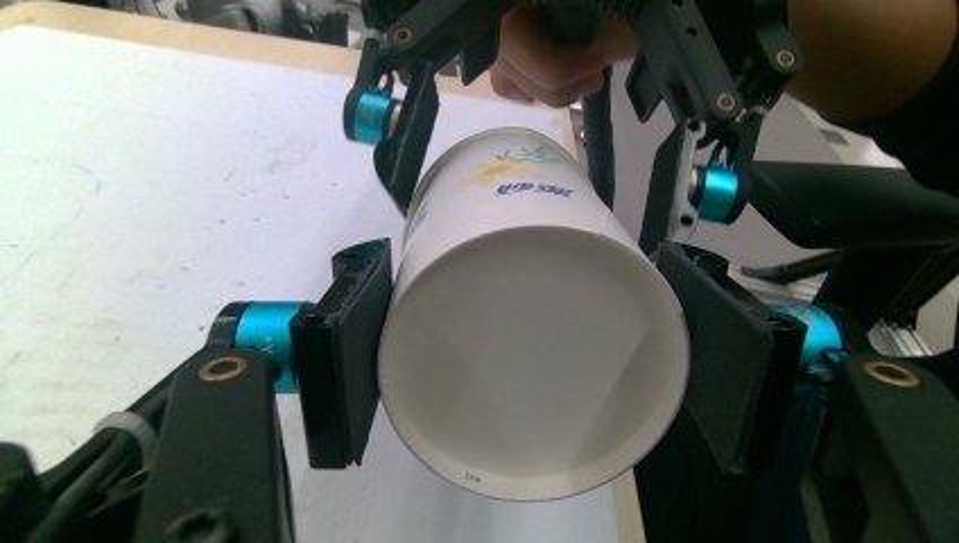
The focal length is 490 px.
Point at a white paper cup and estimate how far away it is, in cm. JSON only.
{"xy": [534, 345], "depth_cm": 8.3}
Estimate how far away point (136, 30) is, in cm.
48.9
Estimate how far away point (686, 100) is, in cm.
14.4
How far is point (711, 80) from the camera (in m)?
0.136
